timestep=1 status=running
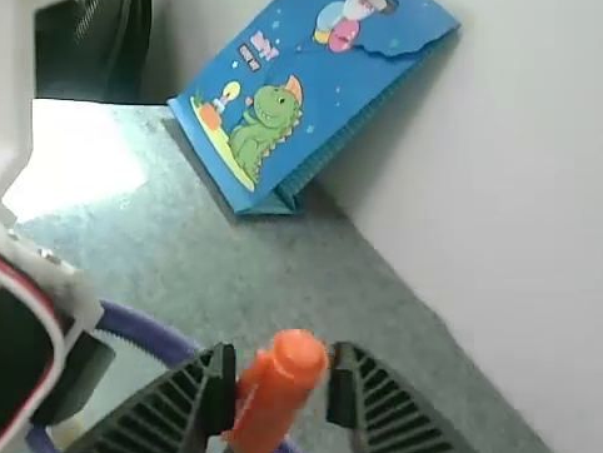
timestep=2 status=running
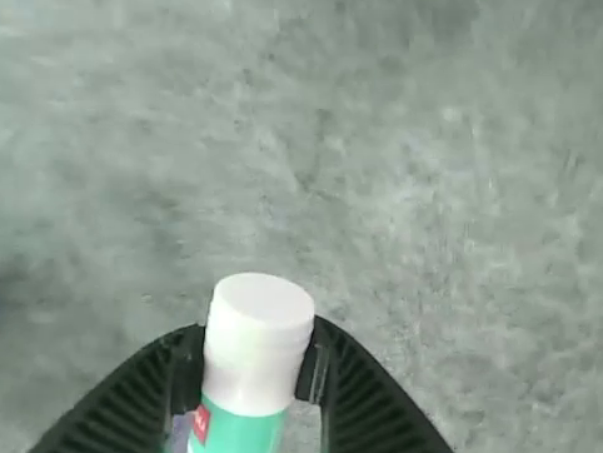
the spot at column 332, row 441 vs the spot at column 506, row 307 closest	the spot at column 332, row 441
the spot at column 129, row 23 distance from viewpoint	18.4 cm
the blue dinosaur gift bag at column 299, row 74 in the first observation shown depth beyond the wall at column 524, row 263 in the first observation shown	7.8 cm
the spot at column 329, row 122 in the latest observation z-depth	19.1 cm
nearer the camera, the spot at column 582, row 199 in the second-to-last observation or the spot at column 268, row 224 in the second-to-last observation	the spot at column 582, row 199 in the second-to-last observation
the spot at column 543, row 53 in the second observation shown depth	18.1 cm
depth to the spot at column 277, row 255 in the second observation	20.7 cm
